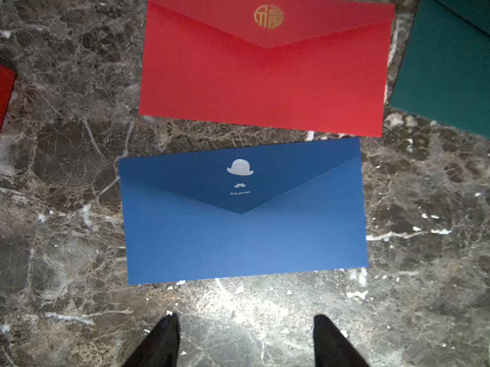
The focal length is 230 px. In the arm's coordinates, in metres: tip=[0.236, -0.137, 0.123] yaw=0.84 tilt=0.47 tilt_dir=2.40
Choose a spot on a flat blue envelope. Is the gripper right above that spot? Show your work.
Flat blue envelope: pixel (244, 238)
Going straight down, the gripper lands at: (239, 255)
Gap right in the image: about 0.004 m
Gap up in the image: about 0.015 m
Image right, in the arm's axes = (cos(yaw), sin(yaw)) = (cos(0.84), sin(0.84)) = (0.667, 0.745)
Image up, in the arm's axes = (-sin(yaw), cos(yaw)) = (-0.745, 0.667)
Move = gap right * image right + gap up * image up = 0.004 * (0.667, 0.745) + 0.015 * (-0.745, 0.667) = (-0.009, 0.013) m
Target = tip + move = (0.236, -0.137) + (-0.009, 0.013) = (0.227, -0.124) m
Distance to move = sqrt((-0.009)^2 + 0.013^2) = 0.016 m
Lined up (within 0.02 m)? 0.016 < 0.02, so yes
